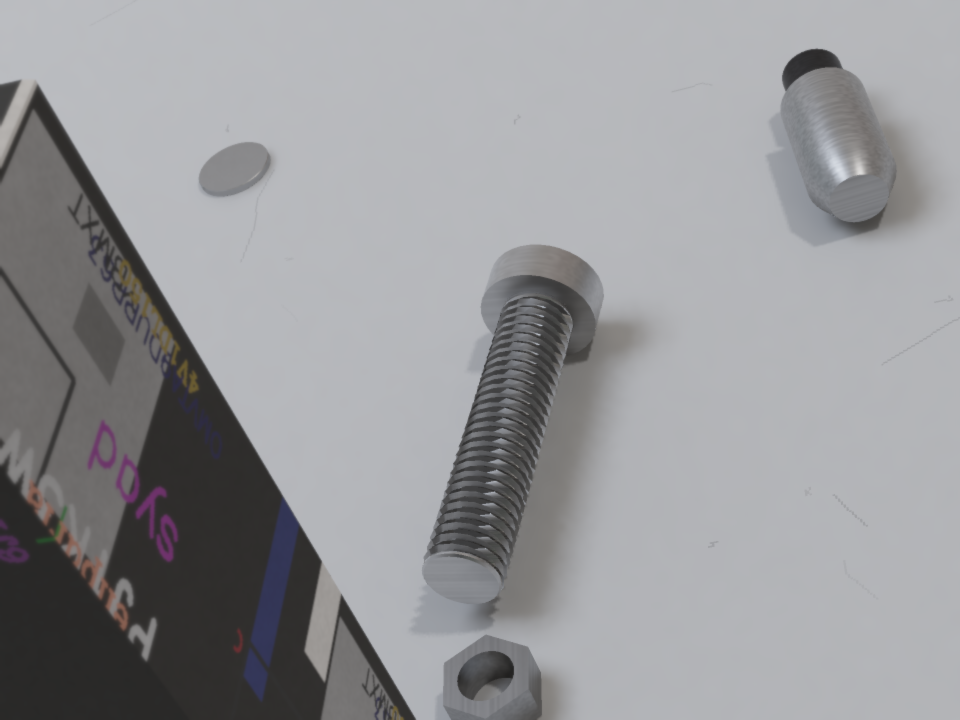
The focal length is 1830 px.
Prompt: Seen from the camera, which is farther off, the plug at (836, 137) or the coin at (234, 169)?
(A) the coin
(B) the plug
Response: (A)

Prompt: Which is farther out, the spot at pixel (427, 218) or the spot at pixel (564, 526)?
(A) the spot at pixel (564, 526)
(B) the spot at pixel (427, 218)
Response: (B)

Prompt: In terms of distance from the camera, does the spot at pixel (90, 545) exceed the nut at (486, 669)?
(A) No
(B) Yes
Response: (A)

Prompt: How do the spot at pixel (801, 455) and the spot at pixel (274, 539) compare, which is closer to the camera?
(A) the spot at pixel (274, 539)
(B) the spot at pixel (801, 455)
Response: (A)

Prompt: Compare the depth of the spot at pixel (112, 638) and the bolt at (509, 414); which is closer to the camera?
(A) the spot at pixel (112, 638)
(B) the bolt at (509, 414)
Response: (A)

